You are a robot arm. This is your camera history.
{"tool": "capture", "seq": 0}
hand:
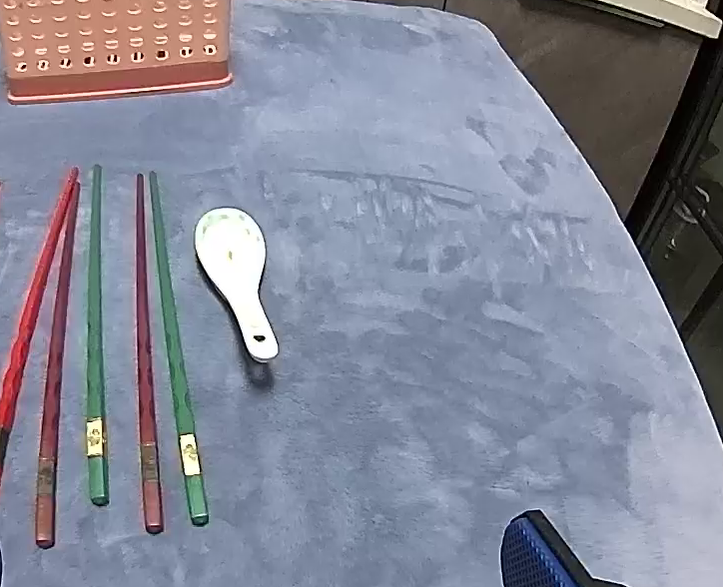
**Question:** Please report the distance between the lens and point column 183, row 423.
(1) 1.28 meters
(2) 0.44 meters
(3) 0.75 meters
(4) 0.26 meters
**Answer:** (4)

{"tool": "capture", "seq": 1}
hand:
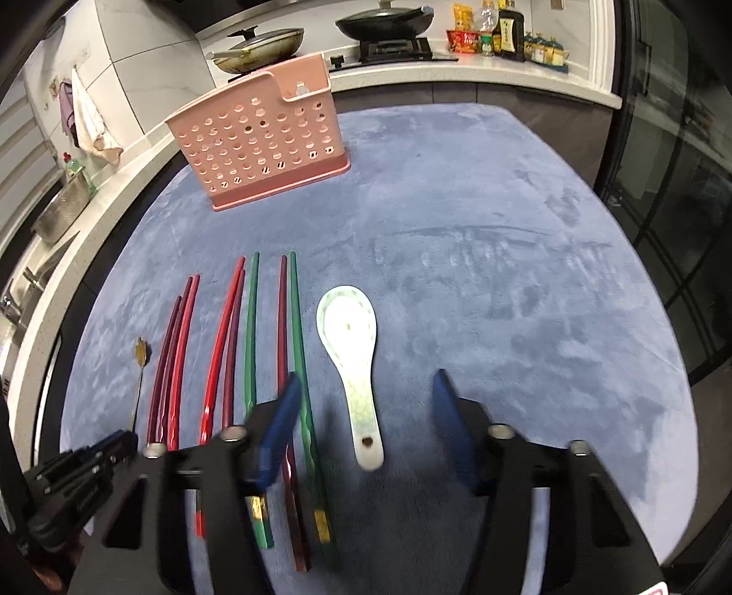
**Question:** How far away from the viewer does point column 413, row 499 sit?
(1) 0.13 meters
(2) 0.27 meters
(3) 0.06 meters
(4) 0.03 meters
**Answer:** (1)

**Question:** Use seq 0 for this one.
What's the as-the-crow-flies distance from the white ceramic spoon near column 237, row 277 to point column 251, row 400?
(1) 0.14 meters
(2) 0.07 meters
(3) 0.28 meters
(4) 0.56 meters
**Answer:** (2)

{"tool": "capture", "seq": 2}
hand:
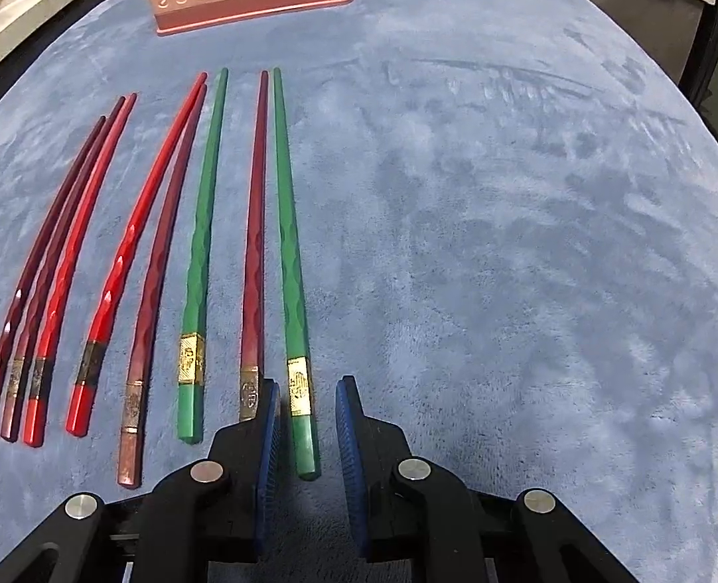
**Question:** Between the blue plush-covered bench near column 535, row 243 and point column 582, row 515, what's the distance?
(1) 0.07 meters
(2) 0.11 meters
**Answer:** (2)

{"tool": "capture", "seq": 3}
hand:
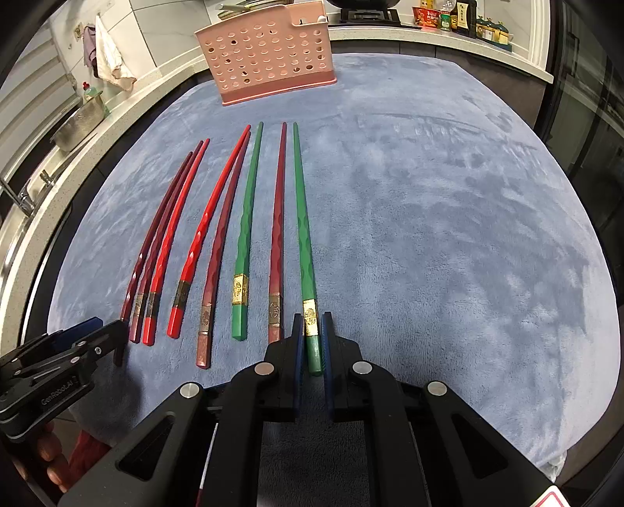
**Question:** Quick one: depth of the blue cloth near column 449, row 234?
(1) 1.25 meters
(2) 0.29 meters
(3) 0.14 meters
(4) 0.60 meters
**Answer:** (3)

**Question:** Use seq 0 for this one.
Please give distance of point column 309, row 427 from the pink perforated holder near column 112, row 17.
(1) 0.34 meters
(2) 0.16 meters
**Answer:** (1)

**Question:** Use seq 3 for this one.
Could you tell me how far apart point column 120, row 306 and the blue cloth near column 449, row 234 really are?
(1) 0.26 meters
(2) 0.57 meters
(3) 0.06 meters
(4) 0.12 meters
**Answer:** (1)

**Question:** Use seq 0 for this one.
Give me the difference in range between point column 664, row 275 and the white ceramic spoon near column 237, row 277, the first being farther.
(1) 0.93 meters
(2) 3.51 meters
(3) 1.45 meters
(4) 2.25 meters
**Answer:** (1)

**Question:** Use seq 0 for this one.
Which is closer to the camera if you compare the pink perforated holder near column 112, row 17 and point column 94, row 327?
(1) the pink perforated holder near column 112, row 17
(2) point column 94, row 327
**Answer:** (2)

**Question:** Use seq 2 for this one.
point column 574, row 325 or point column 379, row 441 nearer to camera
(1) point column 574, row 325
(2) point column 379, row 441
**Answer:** (2)

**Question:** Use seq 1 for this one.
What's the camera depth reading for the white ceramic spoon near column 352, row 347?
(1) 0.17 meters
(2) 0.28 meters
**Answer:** (1)

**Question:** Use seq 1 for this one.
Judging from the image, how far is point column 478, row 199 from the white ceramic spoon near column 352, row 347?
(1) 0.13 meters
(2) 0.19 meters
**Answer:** (2)

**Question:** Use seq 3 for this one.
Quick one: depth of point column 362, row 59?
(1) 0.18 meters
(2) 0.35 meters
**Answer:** (2)

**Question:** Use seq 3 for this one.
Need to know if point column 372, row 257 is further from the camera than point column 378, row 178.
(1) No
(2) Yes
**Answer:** (1)

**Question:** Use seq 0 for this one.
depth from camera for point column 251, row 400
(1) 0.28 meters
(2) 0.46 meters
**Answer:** (1)

